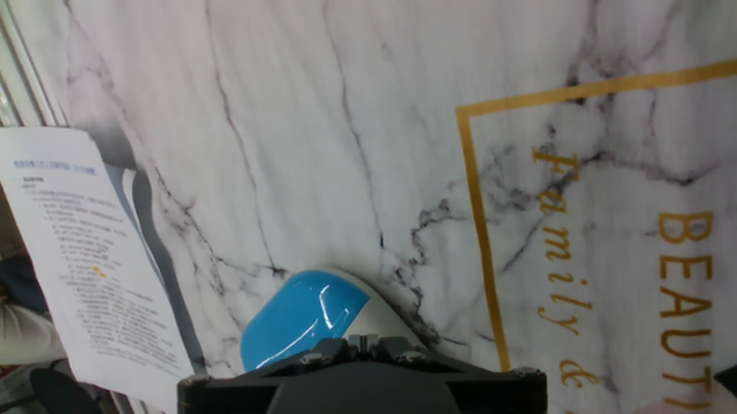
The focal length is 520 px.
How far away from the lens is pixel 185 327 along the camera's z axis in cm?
44.9

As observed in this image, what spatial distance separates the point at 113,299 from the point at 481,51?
43.7 centimetres

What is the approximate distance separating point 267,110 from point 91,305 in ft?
1.170

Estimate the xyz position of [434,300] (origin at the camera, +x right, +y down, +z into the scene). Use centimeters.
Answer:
(3.4, 5.4, 28.6)

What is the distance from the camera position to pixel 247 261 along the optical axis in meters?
0.364

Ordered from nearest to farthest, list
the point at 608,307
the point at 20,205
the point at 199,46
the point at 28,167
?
the point at 608,307
the point at 199,46
the point at 28,167
the point at 20,205

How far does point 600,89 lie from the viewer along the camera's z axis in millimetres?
198

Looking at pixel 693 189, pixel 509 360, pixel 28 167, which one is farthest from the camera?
pixel 28 167

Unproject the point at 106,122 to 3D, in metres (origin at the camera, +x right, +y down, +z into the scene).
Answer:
(-0.193, -0.058, 0.381)

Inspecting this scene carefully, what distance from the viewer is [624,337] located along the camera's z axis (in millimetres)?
235

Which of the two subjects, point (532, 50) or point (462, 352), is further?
point (462, 352)

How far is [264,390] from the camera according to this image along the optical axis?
0.368 ft

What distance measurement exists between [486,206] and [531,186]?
0.95 inches

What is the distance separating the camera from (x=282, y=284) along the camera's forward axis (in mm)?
354

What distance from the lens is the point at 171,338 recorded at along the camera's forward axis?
1.502 feet

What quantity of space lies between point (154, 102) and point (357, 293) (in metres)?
0.184

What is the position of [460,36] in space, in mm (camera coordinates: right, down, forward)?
(37, -69, 218)

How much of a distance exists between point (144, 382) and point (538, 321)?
444 mm

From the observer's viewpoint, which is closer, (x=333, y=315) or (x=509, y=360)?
(x=509, y=360)

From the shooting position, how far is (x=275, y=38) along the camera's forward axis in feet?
0.881

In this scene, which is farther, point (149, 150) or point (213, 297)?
point (213, 297)

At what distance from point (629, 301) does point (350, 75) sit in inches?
6.44

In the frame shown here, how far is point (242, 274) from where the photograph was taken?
0.373m
